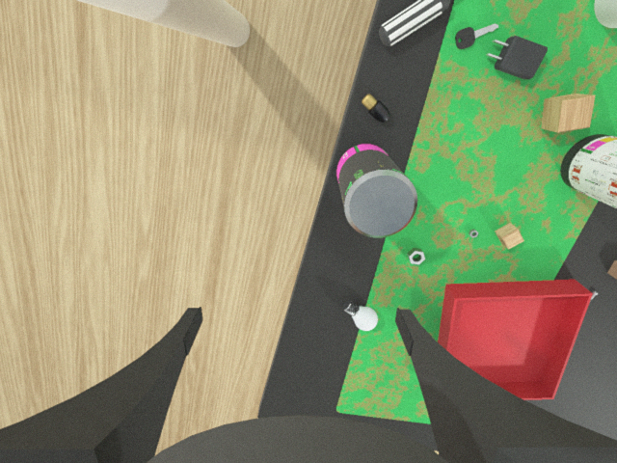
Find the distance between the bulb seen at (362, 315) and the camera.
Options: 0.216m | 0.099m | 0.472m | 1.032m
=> 0.472m
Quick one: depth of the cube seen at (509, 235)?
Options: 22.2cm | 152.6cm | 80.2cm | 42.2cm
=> 42.2cm
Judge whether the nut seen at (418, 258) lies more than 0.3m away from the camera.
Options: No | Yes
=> Yes
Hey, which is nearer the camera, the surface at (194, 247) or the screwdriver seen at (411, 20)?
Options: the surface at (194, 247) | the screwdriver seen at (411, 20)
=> the screwdriver seen at (411, 20)
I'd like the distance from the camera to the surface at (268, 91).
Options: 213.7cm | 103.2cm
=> 103.2cm
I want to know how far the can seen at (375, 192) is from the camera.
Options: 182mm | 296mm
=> 296mm
